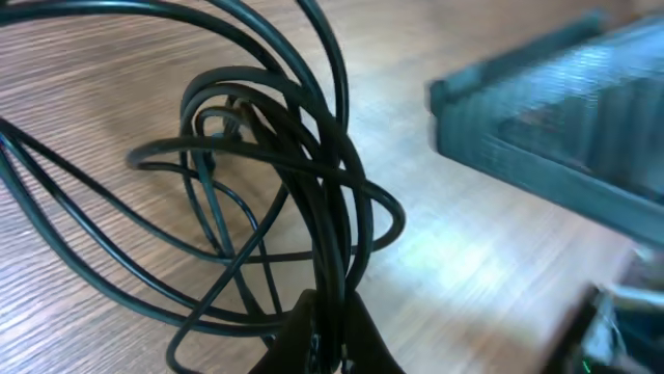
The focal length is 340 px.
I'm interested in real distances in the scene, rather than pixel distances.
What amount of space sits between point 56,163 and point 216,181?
0.239ft

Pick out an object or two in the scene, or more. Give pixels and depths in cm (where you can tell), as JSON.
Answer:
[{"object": "woodgrain bench", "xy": [488, 281], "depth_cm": 34.7}, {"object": "knotted cables", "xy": [330, 197]}]

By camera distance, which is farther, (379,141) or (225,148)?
(379,141)

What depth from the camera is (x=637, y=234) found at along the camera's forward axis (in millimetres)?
78

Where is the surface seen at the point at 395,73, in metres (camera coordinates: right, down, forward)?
(0.051, -0.093, 0.273)

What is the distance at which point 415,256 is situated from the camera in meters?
0.286

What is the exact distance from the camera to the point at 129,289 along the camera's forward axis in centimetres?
17.1

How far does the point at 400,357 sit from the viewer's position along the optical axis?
27.8 centimetres

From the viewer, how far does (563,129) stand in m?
0.083

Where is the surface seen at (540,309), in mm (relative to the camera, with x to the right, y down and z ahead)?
(254, 148, 409)

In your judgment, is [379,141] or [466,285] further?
[466,285]

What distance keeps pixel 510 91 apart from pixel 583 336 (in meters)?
0.505

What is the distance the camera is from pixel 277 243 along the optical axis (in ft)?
0.711

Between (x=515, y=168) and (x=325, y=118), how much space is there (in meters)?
0.050

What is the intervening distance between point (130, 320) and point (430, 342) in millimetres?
239

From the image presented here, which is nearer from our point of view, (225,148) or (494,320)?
(225,148)

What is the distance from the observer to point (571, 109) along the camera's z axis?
8.1 cm

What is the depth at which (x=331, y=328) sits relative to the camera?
82mm
